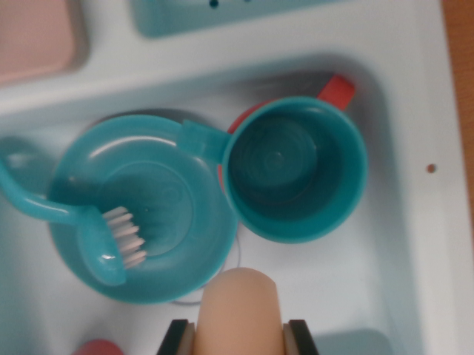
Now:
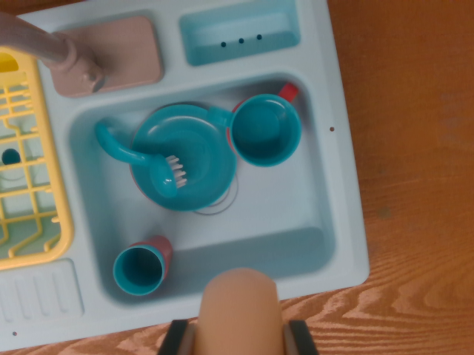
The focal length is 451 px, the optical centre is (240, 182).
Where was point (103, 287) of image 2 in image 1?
out of view
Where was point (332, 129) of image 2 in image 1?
[432, 168]
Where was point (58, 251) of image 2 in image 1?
out of view
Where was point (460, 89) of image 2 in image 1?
out of view
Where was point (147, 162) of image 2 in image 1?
[73, 219]
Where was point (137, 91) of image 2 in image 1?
[34, 89]
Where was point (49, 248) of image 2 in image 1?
out of view
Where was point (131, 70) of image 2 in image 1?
[12, 44]
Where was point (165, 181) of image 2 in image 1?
[103, 258]
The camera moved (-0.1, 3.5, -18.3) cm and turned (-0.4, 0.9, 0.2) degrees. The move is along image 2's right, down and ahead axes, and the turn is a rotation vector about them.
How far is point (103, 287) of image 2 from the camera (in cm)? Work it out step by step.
Match in image 1: out of view, so can't triangulate
Estimated depth ≈ 38.2 cm
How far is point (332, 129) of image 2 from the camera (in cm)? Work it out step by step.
Match in image 1: (432, 168)
Lens distortion: small
With the camera's turn undone = (432, 168) rotated by (0.4, -0.9, -0.2) degrees = (424, 164)
Disparity in x = 424 - 332 = 92 px
Pixels from centre = 424 - 240 = 184 px
Depth = (focal length · move right - pixels from centre · move ahead) / disparity = (451 · (-0.1) - 184 · (-18.3)) / 92 = (-45.1 - (-3367.2)) / 92 = 3322.1 / 92 = 36.1 cm
